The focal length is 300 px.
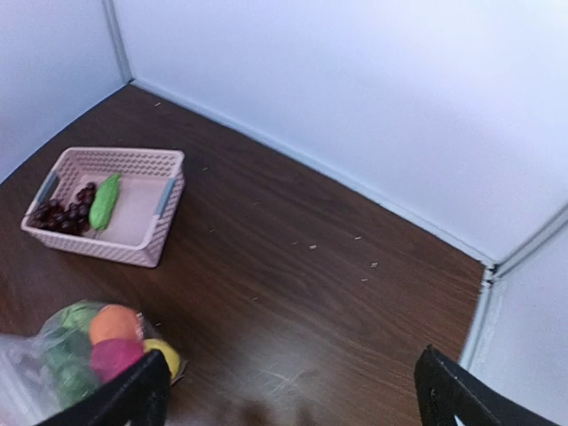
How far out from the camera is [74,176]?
545 mm

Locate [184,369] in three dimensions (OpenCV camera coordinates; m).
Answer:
(-0.155, 0.236, 0.388)

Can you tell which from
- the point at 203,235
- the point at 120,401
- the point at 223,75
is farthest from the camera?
the point at 223,75

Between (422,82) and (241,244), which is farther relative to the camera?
(241,244)

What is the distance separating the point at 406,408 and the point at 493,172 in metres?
0.405

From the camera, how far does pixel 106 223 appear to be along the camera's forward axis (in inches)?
19.60

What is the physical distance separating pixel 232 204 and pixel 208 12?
0.412 meters

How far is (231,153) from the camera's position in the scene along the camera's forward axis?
647mm

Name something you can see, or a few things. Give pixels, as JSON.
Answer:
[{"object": "pink basket", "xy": [133, 241]}]

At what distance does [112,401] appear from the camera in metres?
0.060

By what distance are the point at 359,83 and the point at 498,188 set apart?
301mm

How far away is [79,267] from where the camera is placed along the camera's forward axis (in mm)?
464

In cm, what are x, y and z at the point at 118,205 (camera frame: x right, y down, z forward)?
(-34.4, -1.2, 54.4)

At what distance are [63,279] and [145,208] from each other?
0.218 meters

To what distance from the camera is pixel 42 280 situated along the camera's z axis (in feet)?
1.439

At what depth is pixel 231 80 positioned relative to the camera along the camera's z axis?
630 mm

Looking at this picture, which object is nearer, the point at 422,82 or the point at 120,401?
the point at 120,401

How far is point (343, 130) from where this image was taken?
1.832 ft
